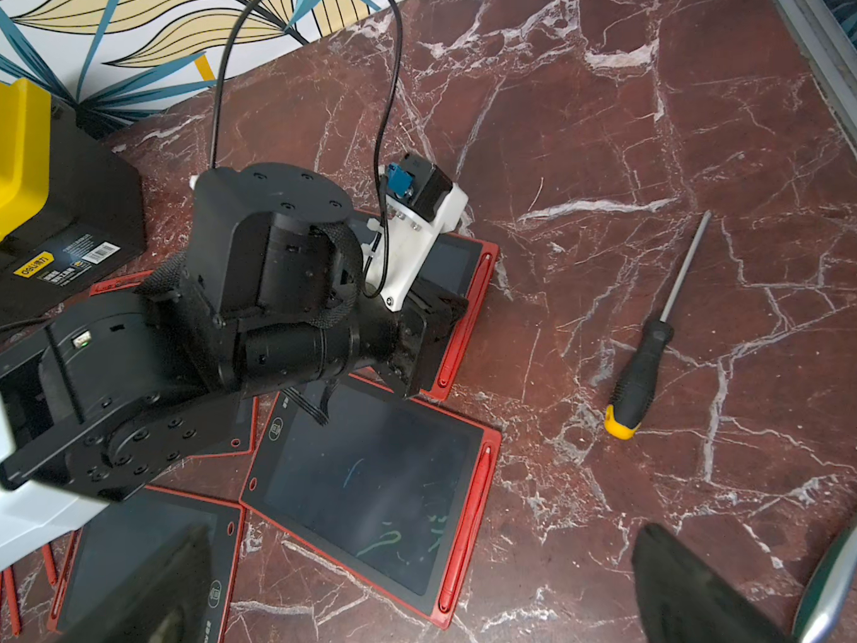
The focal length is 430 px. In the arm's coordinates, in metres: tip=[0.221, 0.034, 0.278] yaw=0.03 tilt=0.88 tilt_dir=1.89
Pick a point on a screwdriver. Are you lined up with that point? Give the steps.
Screwdriver: pixel (632, 399)
Spot straight below the gripper: (530, 498)
Error right in the image ~ 0.080 m
Error up in the image ~ 0.064 m
Image right, in the arm's axes = (cos(yaw), sin(yaw)) = (cos(0.03), sin(0.03)) = (1.000, 0.030)
Image up, in the arm's axes = (-sin(yaw), cos(yaw)) = (-0.030, 1.000)
Move = error right * image right + error up * image up = 0.080 * (1.000, 0.030) + 0.064 * (-0.030, 1.000) = (0.078, 0.066) m
Target = tip + move = (0.221, 0.034) + (0.078, 0.066) = (0.299, 0.100) m
Distance to move = sqrt(0.078**2 + 0.066**2) = 0.102 m
Lined up (within 0.02 m)? 0.102 >= 0.02, so no
